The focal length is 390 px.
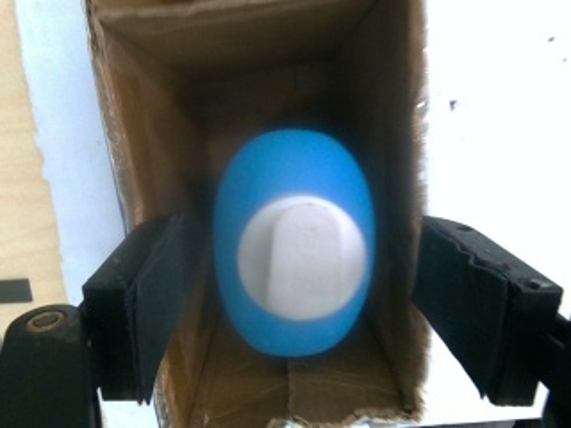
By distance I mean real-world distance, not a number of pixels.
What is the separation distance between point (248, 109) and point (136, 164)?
0.16 meters

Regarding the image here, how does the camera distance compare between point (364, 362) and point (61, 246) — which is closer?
point (364, 362)

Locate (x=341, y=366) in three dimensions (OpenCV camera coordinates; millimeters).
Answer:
(23, 63, 162)

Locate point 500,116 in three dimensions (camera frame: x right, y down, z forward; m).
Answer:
(0.152, -0.069, 0.284)

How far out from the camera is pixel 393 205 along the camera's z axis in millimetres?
141

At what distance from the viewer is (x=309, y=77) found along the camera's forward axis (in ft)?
0.89

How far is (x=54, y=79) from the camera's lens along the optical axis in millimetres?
274

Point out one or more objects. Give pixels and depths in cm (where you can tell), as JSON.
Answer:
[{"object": "box", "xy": [141, 115], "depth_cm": 14.1}, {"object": "blurred bottle", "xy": [293, 309]}]

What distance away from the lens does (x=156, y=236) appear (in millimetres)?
88

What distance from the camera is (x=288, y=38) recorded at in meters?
0.17

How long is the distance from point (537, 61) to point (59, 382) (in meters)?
0.33

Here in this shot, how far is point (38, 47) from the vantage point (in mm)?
270

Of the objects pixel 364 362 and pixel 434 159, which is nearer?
pixel 364 362

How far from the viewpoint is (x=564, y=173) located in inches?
11.53

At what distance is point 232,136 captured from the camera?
27.9 centimetres

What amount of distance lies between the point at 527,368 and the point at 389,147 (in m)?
0.09

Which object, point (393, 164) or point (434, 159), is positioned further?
point (434, 159)

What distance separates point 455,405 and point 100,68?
352 mm
